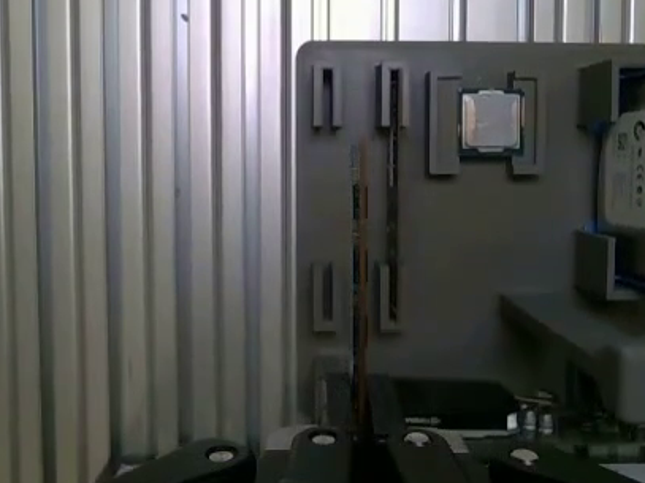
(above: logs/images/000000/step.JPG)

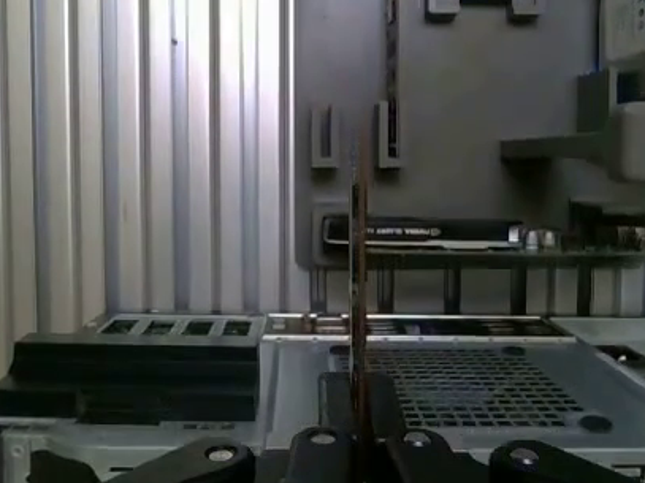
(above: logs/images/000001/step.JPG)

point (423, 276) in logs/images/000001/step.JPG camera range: 36.7 centimetres.
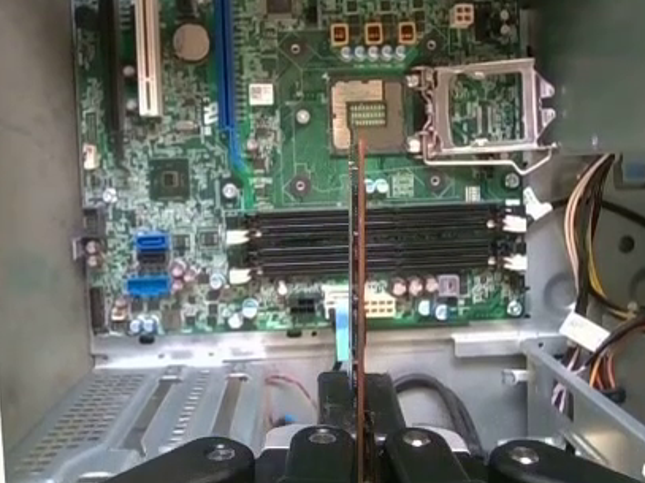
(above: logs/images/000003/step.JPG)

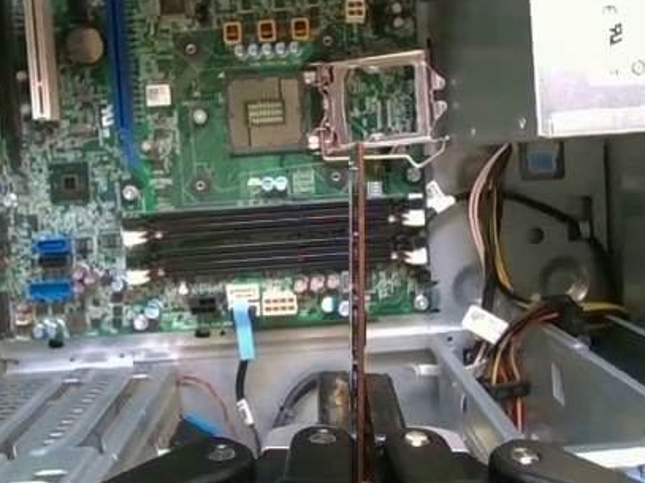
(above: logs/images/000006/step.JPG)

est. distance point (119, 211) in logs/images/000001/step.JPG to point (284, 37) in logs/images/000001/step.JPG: 13.5 centimetres.
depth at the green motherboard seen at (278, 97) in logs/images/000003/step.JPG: 34.0 centimetres.
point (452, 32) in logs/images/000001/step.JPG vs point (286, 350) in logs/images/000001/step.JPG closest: Point (286, 350) in logs/images/000001/step.JPG.
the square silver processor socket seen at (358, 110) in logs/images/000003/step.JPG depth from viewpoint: 34.1 centimetres.
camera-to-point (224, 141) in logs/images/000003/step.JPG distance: 34.1 centimetres.
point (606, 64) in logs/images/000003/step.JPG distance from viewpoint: 26.8 centimetres.
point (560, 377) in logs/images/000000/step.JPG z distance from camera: 37.1 centimetres.
